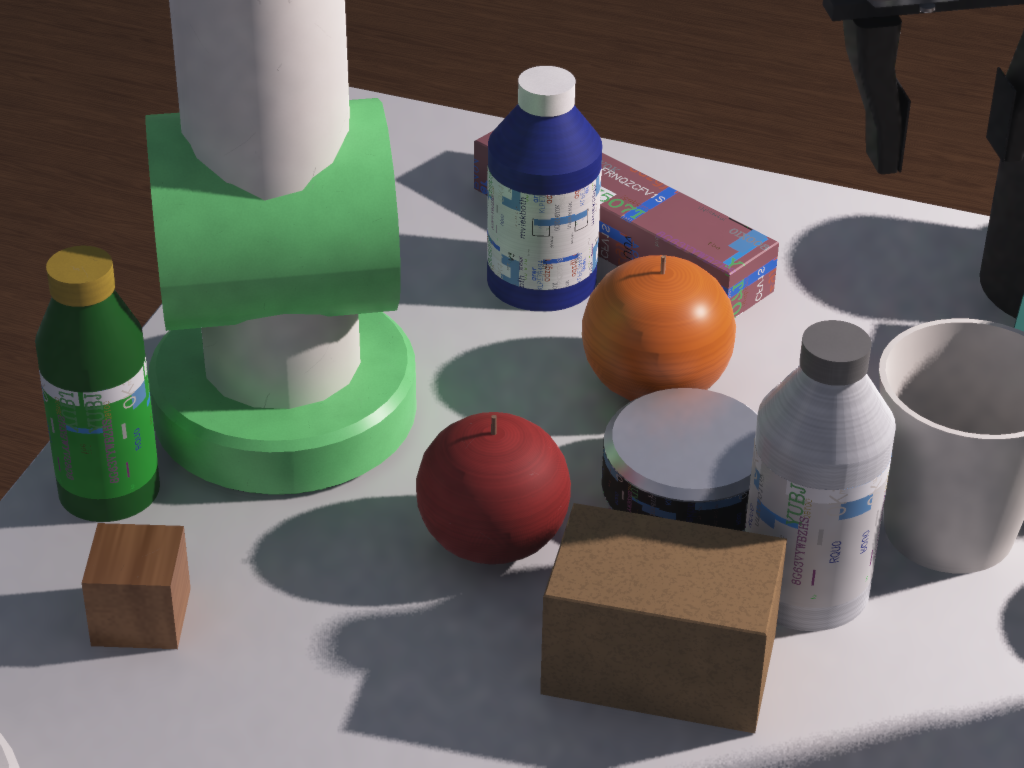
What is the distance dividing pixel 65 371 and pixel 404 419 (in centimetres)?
18.1

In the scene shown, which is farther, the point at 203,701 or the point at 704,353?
the point at 704,353

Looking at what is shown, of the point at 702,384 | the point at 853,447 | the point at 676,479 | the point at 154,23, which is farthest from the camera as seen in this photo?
the point at 154,23

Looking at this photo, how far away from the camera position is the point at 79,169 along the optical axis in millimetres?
2667

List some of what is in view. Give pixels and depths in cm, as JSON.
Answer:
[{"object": "box", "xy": [661, 617], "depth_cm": 95.0}, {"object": "cup", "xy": [946, 470], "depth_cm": 101.3}]

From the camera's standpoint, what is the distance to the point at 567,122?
3.833 feet

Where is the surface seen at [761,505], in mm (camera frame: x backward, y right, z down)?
(-1004, 113, 55)

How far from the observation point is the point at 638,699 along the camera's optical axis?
0.984m

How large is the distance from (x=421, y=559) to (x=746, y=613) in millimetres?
185

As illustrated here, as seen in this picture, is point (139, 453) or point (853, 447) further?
point (139, 453)

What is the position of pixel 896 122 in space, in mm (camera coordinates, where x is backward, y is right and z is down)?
(-690, 120, -81)

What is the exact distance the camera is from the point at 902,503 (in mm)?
1049

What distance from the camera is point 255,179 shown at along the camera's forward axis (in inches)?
40.01

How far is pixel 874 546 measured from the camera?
40.10 inches

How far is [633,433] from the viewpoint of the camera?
1.087 meters

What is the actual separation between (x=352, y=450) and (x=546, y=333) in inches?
6.34

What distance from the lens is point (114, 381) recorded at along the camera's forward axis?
3.392ft

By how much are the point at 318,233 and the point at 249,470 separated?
0.437 feet
